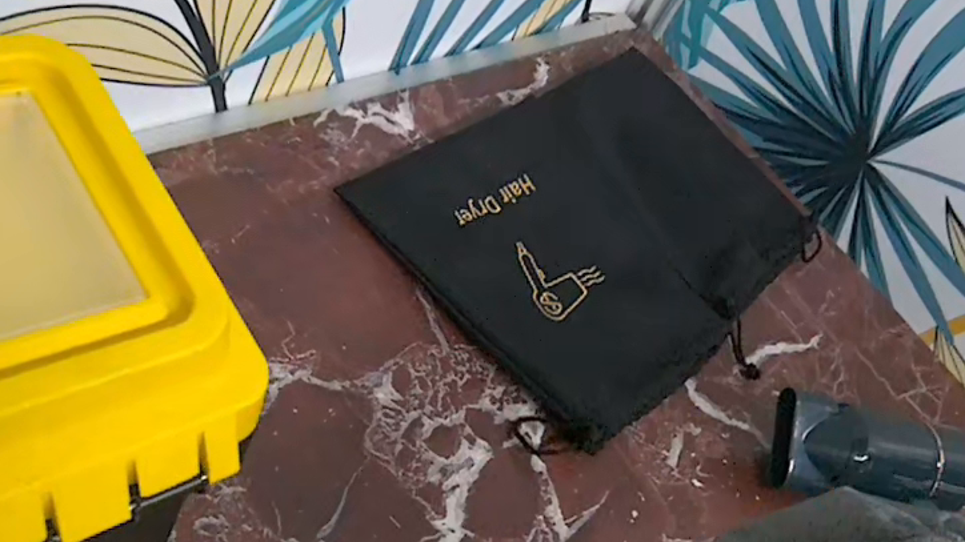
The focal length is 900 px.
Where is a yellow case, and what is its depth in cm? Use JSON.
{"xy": [85, 366], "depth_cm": 28.6}
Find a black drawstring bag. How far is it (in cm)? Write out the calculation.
Location: (592, 228)
Edges: (489, 117), (711, 354)
Size in the image = √((711 − 489)² + (354 − 117)²) = 325 px
Actual size ≈ 24.6 cm
Depth = focal length × actual size / size in the image = 900 × 24.6 / 325 = 68.1 cm
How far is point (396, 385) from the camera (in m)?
0.561
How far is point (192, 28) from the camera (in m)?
0.571
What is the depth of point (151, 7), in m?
0.537
